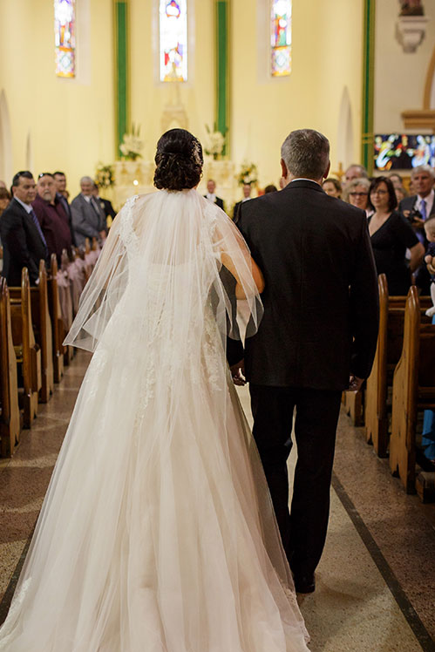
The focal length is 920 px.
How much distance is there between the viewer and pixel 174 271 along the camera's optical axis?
2.73 m

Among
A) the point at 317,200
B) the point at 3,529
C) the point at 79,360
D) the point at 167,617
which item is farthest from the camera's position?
the point at 79,360

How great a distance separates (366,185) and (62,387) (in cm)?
273

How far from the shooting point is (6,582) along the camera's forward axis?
11.0 feet

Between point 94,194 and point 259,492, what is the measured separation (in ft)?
30.4

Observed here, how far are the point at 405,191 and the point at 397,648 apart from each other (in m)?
9.05

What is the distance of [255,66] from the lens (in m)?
17.1

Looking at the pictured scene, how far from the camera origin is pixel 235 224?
9.98 feet

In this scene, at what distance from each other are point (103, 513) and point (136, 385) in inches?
14.9

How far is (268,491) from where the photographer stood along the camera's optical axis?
9.39 feet

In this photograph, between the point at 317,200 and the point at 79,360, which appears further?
the point at 79,360

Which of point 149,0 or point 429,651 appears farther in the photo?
point 149,0

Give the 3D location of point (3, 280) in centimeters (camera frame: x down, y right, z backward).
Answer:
(-25, -117, -498)

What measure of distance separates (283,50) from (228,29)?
1250 mm

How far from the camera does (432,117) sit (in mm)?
11955

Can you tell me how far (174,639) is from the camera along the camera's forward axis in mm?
2431

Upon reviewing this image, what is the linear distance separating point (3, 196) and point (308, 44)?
911cm

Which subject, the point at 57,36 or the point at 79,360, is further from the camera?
the point at 57,36

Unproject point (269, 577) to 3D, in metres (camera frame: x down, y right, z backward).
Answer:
(0.76, 0.16, -2.75)

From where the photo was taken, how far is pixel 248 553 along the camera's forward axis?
104 inches

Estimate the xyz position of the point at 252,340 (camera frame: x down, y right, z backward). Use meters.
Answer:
(0.05, 0.11, -3.04)

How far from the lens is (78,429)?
274cm

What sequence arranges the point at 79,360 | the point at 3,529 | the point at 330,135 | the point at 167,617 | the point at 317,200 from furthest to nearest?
the point at 330,135 → the point at 79,360 → the point at 3,529 → the point at 317,200 → the point at 167,617
